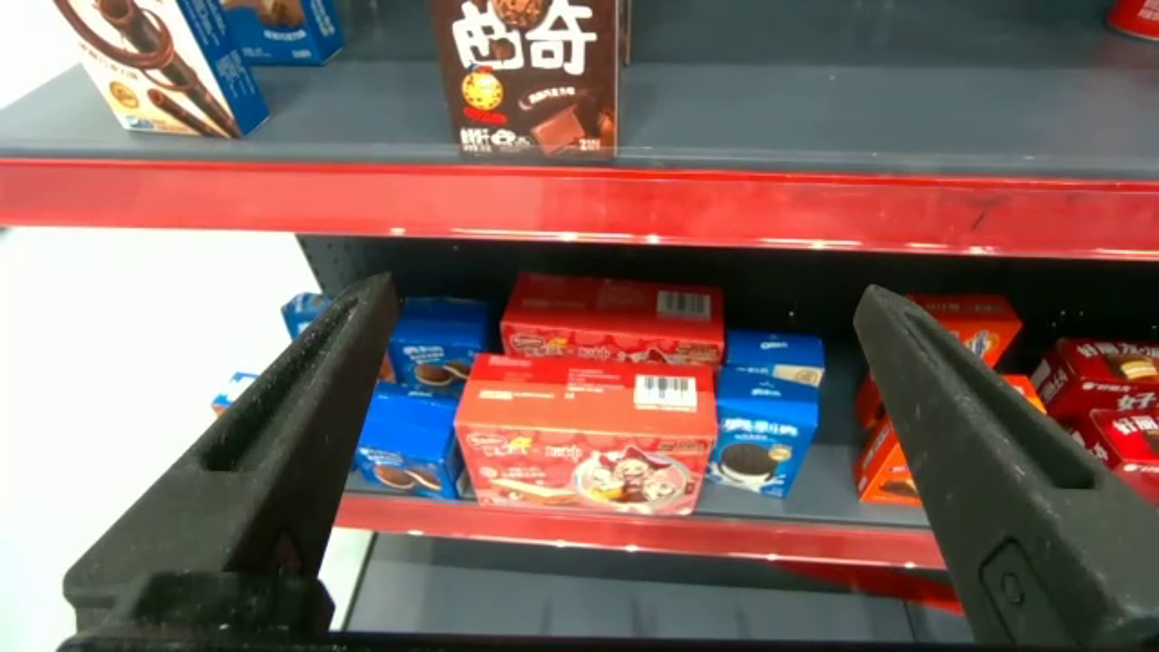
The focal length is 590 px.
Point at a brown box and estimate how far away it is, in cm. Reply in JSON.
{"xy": [529, 51], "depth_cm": 29.0}
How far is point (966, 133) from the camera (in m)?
0.34
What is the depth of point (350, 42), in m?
0.47
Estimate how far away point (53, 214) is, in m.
0.39
